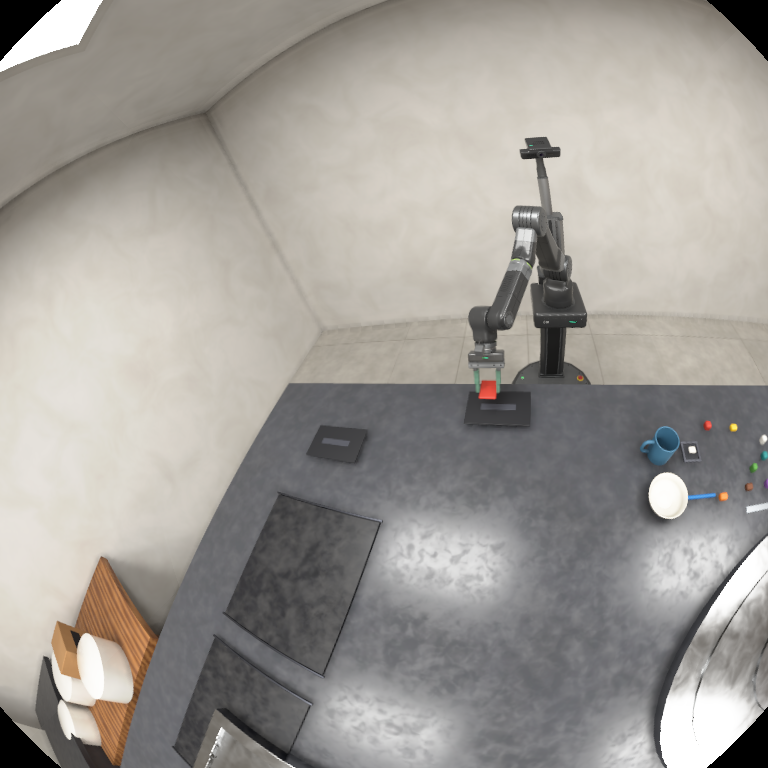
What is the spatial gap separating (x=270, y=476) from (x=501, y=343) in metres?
2.164

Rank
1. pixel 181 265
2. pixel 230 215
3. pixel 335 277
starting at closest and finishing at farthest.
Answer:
pixel 181 265, pixel 230 215, pixel 335 277

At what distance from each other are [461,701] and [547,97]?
2951mm

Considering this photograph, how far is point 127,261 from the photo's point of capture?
152.3 cm

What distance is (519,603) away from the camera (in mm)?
545

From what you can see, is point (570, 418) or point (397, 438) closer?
point (570, 418)

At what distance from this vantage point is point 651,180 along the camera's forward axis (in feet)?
4.084

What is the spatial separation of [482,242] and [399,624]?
257.8 centimetres

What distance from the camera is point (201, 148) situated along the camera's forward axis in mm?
1850

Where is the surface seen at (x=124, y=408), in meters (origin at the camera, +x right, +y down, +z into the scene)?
(-1.852, 0.175, 1.595)

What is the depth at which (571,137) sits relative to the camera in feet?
4.358

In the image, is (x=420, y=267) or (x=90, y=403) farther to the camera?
(x=420, y=267)

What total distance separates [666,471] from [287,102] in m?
3.258

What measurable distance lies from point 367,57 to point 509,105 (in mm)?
1089

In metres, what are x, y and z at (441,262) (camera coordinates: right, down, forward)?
(0.518, -1.095, 2.543)

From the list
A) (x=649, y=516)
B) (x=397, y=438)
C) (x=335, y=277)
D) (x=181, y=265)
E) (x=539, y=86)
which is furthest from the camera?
(x=335, y=277)

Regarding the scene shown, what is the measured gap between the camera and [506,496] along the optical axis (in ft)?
2.486

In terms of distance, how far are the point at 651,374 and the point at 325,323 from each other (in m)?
3.454

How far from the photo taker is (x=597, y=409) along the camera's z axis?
0.814 meters

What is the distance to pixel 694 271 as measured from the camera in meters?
1.518

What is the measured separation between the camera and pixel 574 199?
66.09 inches

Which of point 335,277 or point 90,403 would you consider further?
point 335,277

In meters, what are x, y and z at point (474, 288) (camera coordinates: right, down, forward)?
(0.842, -0.889, 2.633)
